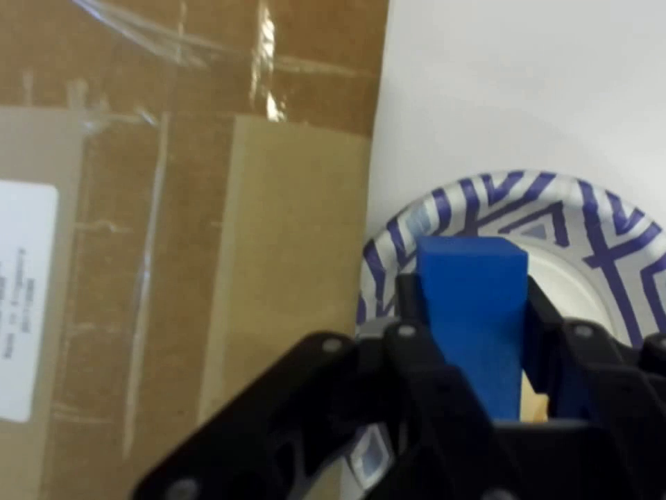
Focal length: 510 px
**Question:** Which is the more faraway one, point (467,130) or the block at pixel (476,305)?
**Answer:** Point (467,130).

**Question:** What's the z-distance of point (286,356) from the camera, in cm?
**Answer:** 11.6 centimetres.

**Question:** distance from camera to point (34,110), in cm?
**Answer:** 17.7 centimetres.

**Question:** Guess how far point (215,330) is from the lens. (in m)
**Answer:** 0.159 metres.

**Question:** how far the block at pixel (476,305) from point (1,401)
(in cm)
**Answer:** 15.9 centimetres.

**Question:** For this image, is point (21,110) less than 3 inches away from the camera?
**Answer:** Nope.

